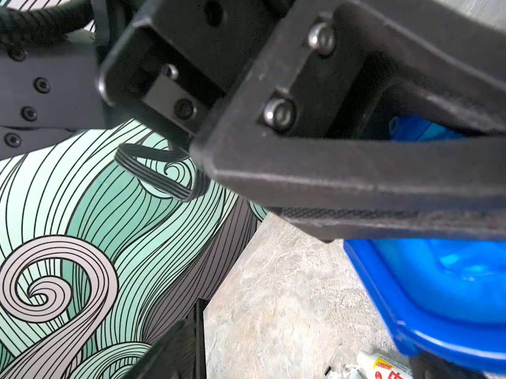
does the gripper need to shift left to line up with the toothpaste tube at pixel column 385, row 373 No.
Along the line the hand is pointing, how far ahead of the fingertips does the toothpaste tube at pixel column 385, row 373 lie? Around 2.2 inches.
